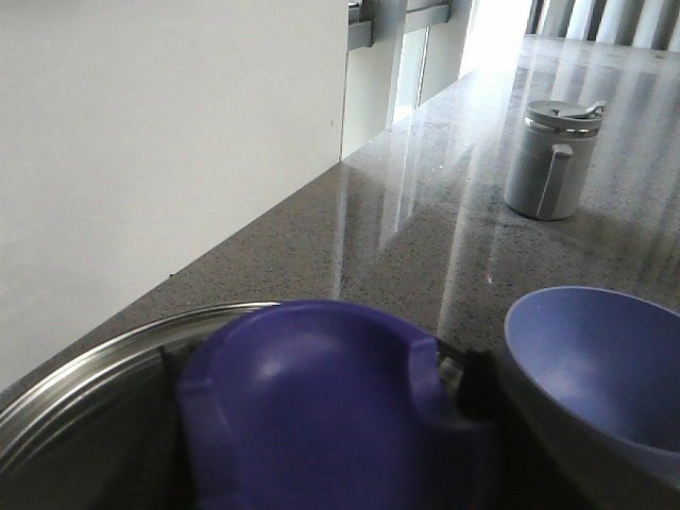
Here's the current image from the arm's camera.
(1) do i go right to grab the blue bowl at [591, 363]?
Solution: yes
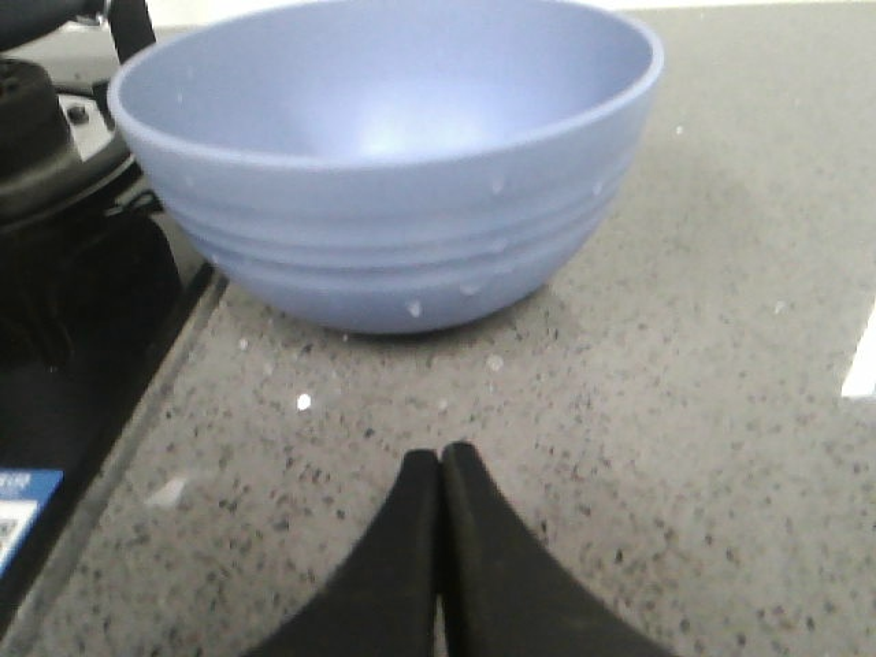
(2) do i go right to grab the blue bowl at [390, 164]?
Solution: no
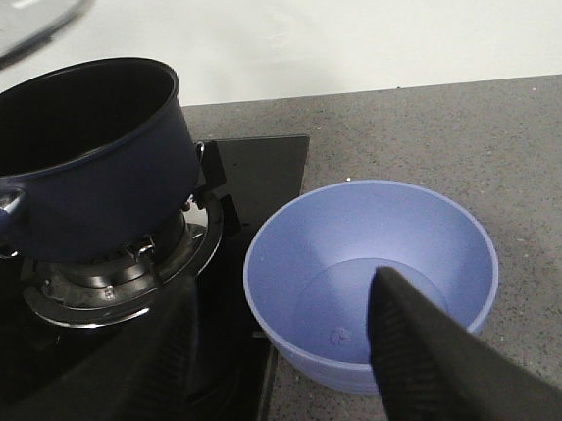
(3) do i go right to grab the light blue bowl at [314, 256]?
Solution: yes
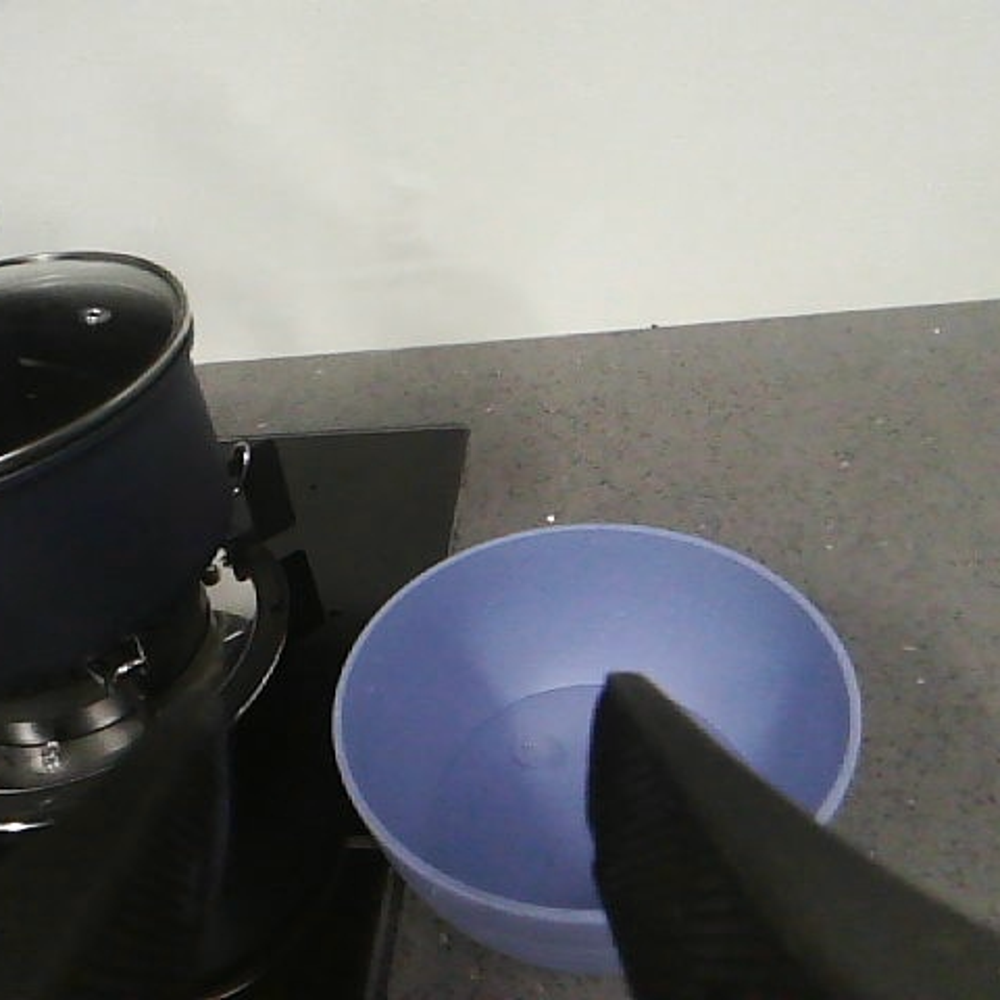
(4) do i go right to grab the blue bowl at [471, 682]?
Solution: yes
